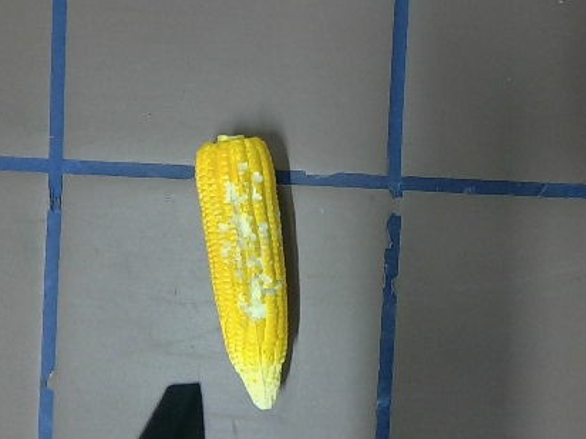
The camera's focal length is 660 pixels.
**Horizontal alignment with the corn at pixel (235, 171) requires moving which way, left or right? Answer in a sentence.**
The corn at pixel (235, 171) lies to the gripper's left.

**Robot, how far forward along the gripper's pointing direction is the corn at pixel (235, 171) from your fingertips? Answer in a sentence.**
To be level with the corn at pixel (235, 171), the gripper must still advance 262 millimeters.

